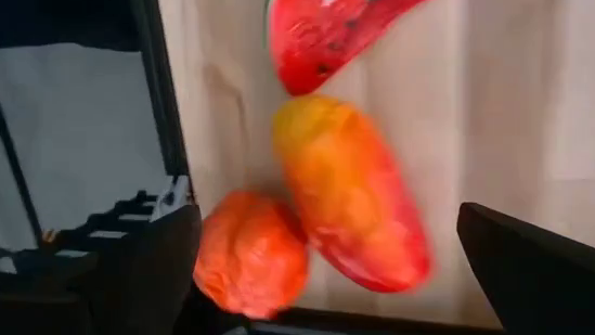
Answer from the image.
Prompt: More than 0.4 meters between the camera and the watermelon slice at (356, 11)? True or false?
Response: False.

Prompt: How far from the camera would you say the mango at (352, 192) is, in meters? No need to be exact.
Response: It's about 0.17 meters away.

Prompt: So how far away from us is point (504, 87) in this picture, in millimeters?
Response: Roughly 186 millimeters from the viewpoint.

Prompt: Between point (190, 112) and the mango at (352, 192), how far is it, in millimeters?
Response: ~145 millimeters

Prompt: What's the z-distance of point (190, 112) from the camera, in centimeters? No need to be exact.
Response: 25 centimeters from the camera.

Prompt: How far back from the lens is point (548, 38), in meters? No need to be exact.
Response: It's 0.17 meters away.

